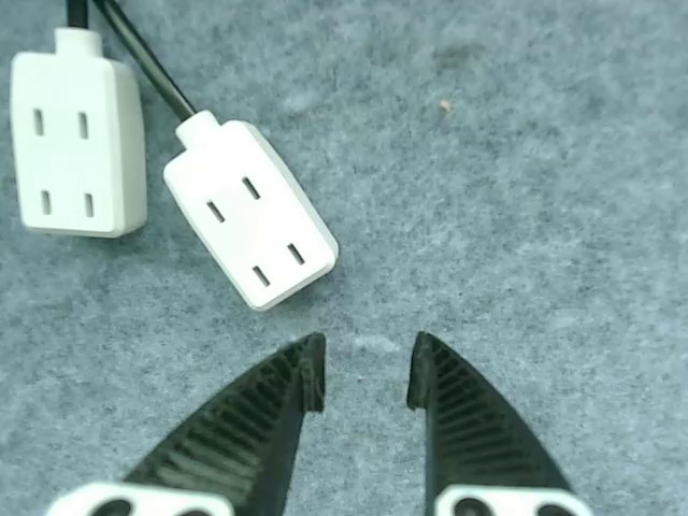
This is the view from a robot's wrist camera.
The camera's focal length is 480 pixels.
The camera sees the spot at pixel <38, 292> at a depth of 16.5 cm.
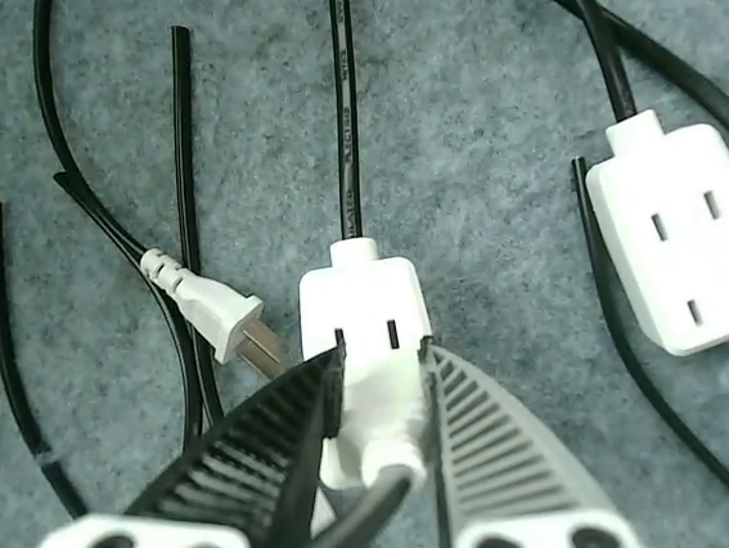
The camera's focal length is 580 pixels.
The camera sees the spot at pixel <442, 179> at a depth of 16.4 cm.
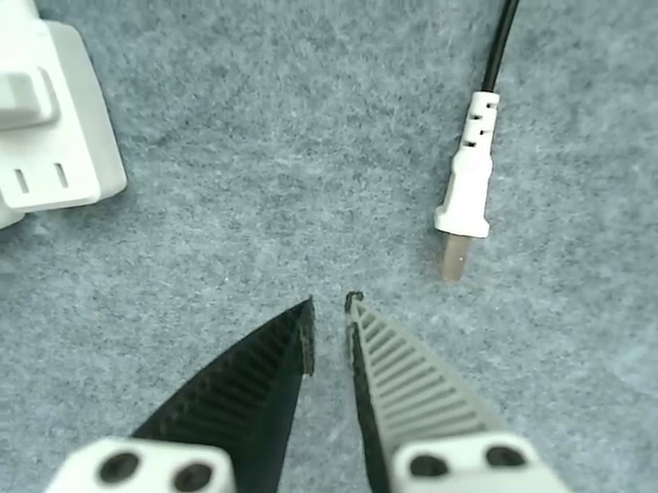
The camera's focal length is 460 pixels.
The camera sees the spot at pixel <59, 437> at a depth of 19.6 cm.
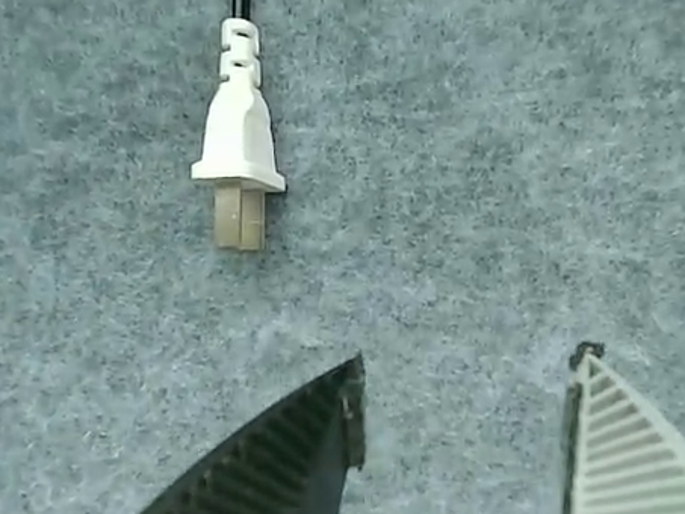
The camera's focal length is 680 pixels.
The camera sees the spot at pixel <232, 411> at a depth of 17.8 cm.
